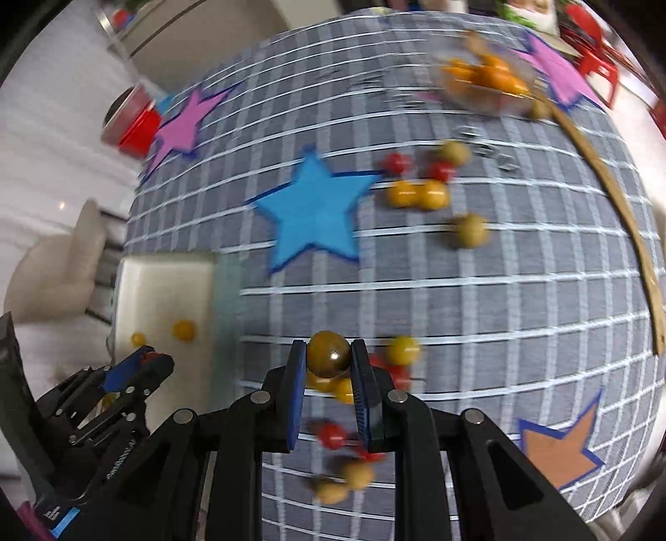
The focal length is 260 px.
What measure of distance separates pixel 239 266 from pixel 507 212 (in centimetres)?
23.8

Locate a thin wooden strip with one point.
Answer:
(624, 217)

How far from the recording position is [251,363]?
218 mm

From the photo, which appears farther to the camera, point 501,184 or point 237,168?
point 237,168

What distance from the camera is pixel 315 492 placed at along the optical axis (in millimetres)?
164

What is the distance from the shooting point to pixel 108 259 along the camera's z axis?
112.3cm

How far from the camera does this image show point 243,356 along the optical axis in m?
0.22

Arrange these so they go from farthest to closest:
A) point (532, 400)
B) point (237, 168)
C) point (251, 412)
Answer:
point (237, 168) > point (532, 400) > point (251, 412)

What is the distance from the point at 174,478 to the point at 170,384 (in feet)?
0.85

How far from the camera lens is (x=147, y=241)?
300mm

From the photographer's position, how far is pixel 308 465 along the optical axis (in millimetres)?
187

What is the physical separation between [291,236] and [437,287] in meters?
0.13

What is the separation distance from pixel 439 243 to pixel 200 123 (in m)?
0.38

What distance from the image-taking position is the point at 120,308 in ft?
0.88

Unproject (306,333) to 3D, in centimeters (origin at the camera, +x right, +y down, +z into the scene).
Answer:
(-1.6, 4.0, 20.6)

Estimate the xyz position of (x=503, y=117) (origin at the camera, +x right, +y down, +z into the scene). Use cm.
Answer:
(18.0, -17.0, 17.2)

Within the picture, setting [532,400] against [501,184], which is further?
[501,184]

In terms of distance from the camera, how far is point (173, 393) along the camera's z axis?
241mm
